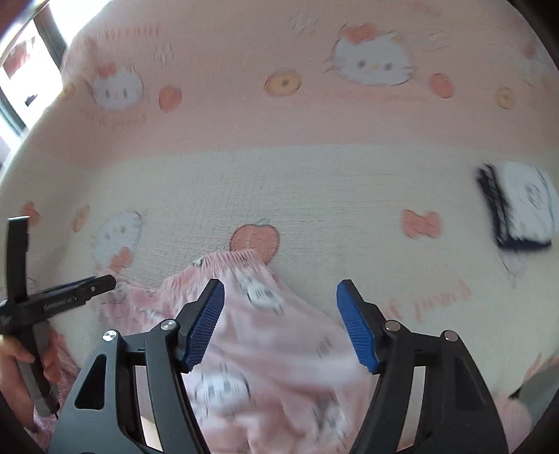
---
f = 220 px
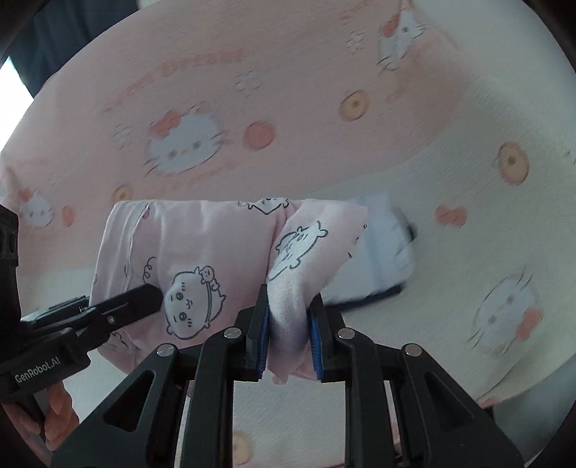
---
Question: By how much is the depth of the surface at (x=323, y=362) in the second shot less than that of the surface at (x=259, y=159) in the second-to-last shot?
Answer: 23.8 cm

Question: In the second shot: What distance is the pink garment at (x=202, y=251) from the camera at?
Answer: 14.6 cm

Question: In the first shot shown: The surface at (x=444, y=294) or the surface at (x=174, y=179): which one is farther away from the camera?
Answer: the surface at (x=174, y=179)

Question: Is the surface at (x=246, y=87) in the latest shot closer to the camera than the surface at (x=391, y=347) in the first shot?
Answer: no

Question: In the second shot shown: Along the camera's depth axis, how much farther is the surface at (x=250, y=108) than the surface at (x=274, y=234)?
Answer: 27.4 cm

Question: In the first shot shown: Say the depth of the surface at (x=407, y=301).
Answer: 19.0 cm

